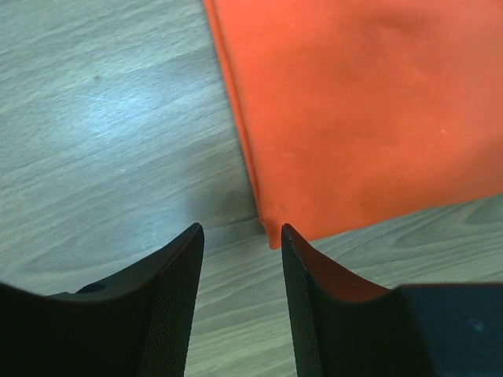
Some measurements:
[request] Quick sanity check: is the orange cloth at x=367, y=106 closer than 5 cm to the end effector tips? Answer yes or no.
[reply] no
